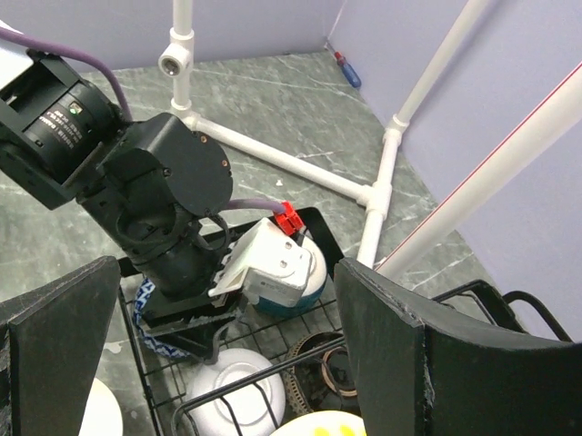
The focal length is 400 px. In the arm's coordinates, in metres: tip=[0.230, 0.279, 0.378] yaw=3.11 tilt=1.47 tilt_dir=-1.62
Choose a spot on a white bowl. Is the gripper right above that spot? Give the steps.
White bowl: pixel (241, 362)
Going straight down, the gripper lands at: (184, 411)
Error right in the picture: about 0.053 m
Error up in the picture: about 0.037 m
Picture right, in the arm's axes = (cos(yaw), sin(yaw)) = (cos(3.11), sin(3.11)) = (-1.000, 0.032)
Picture up, in the arm's axes = (-sin(yaw), cos(yaw)) = (-0.032, -1.000)
Move = error right * picture right + error up * picture up = 0.053 * (-1.000, 0.032) + 0.037 * (-0.032, -1.000) = (-0.054, -0.035) m
Target = tip + move = (0.230, 0.279) + (-0.054, -0.035) = (0.176, 0.244) m
Distance to move = sqrt((-0.054)^2 + (-0.035)^2) = 0.064 m
Lined up (within 0.02 m)? 0.064 >= 0.02, so no
